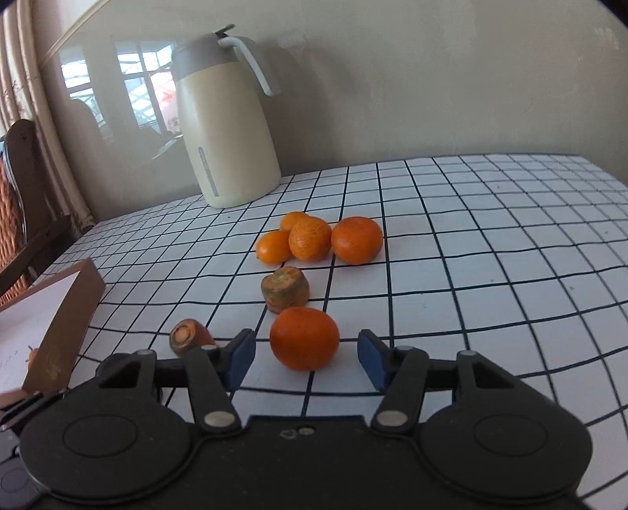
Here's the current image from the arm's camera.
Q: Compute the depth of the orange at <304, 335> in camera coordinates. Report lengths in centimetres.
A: approx. 15.3 centimetres
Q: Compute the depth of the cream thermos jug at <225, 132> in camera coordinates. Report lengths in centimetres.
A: approx. 36.6 centimetres
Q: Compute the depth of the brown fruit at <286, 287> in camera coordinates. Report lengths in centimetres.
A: approx. 20.4 centimetres
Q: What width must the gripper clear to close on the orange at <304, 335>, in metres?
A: approx. 0.039 metres
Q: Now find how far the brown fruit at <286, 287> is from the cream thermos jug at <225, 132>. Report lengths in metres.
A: approx. 0.277 metres
